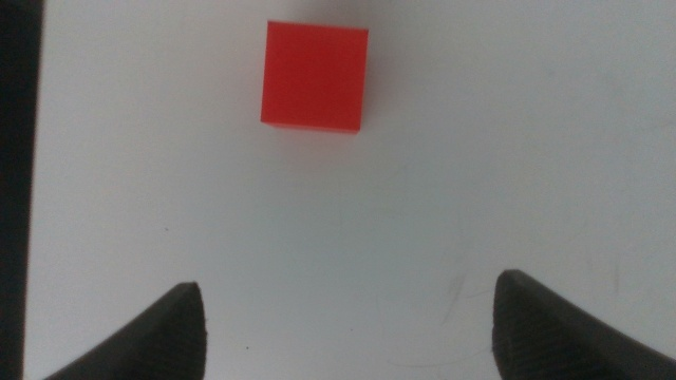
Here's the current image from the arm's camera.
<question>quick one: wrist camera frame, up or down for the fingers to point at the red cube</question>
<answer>Up</answer>
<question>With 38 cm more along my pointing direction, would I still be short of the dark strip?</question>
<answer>Nope</answer>
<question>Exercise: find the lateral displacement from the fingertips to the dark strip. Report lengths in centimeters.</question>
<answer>Left by 19.5 cm</answer>
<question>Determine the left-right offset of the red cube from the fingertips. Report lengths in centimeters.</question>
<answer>Left by 1.5 cm</answer>
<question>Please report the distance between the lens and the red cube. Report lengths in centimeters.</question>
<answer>About 22.7 cm</answer>
